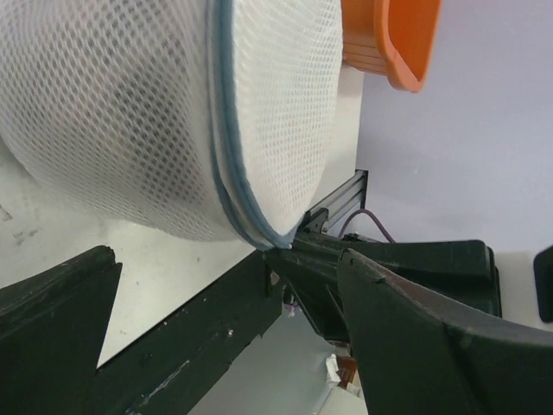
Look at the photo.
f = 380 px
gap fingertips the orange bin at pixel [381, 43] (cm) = 34
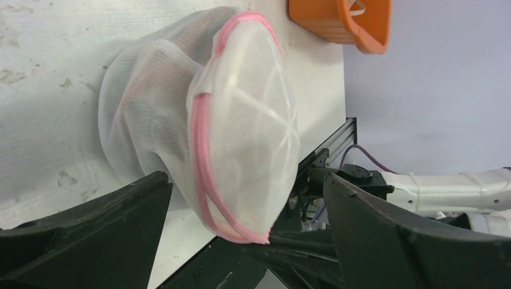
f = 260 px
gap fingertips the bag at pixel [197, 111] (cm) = 5
